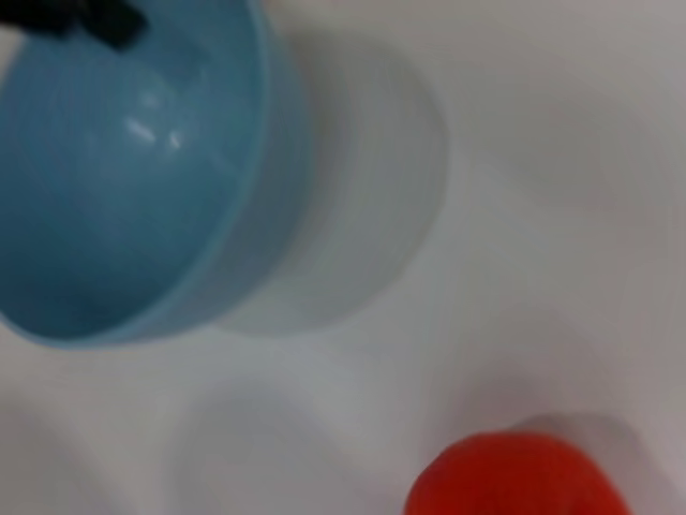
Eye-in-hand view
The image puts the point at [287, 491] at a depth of 27 centimeters.
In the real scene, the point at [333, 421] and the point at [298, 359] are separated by 3 centimeters, point to point.
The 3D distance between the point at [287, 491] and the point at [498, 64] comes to 20 centimeters.
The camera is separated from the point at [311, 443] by 27 centimeters.
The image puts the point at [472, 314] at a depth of 26 centimeters.
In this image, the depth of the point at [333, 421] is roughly 27 centimeters.
